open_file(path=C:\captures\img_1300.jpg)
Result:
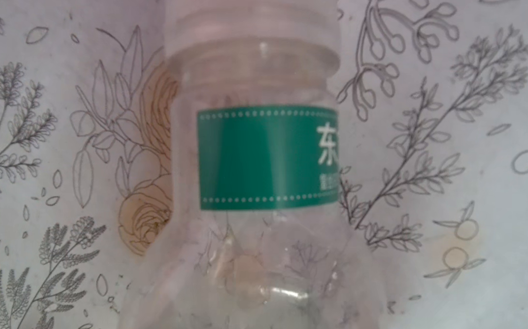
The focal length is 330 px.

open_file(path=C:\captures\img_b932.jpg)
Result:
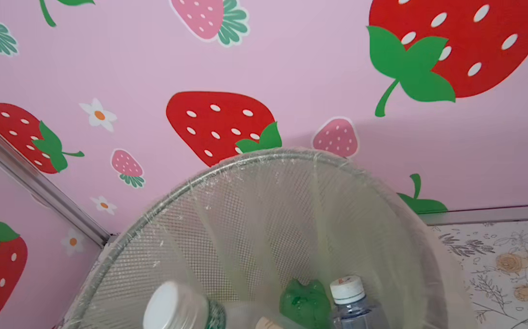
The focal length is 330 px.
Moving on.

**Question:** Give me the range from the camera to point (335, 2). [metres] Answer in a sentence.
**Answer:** Relative to the camera, point (335, 2) sits at a depth of 0.367m.

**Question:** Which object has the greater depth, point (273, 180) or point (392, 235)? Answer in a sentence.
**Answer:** Comparing point (392, 235) and point (273, 180), the more distant object is point (273, 180).

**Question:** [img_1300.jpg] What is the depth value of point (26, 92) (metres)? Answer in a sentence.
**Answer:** The distance from the camera to point (26, 92) is 0.120m.

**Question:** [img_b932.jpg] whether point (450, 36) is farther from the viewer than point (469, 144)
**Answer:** No

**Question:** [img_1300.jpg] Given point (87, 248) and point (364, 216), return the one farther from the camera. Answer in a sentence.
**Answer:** Of point (87, 248) and point (364, 216), the one with the larger depth is point (87, 248).

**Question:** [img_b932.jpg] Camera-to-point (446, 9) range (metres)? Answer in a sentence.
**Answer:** The photo places point (446, 9) at a depth of 0.348m.

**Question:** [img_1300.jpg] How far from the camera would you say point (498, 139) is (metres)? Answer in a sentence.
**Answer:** The estimated depth of point (498, 139) from the camera is 0.094m.

